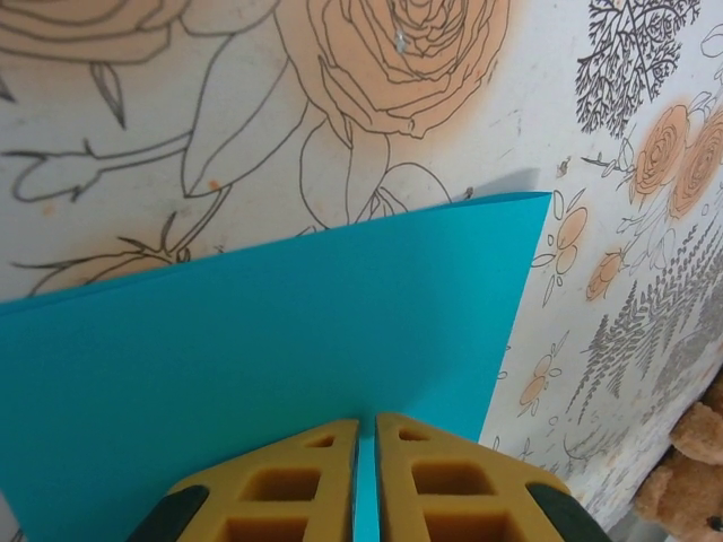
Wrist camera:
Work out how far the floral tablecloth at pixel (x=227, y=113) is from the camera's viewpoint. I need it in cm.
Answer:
5.1 centimetres
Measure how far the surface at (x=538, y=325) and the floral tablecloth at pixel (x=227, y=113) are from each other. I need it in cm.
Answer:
10.8 centimetres
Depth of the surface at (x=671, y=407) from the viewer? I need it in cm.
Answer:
36.1 centimetres
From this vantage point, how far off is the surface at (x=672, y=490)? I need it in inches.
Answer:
18.3 inches
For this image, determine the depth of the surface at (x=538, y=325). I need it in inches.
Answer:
5.0 inches
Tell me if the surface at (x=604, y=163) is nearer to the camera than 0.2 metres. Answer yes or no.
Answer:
yes
